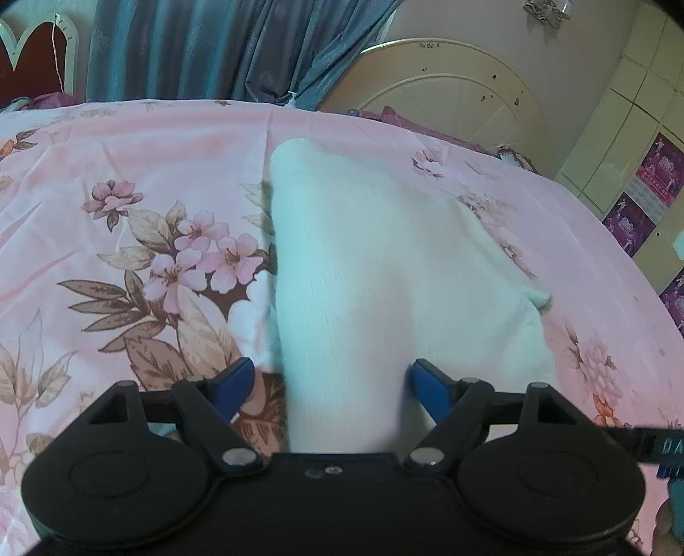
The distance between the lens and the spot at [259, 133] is 31.9 centimeters.
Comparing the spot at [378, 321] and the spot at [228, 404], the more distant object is the spot at [378, 321].
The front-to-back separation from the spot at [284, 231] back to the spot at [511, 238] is 17.8 centimeters.
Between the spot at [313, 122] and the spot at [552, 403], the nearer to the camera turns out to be the spot at [552, 403].
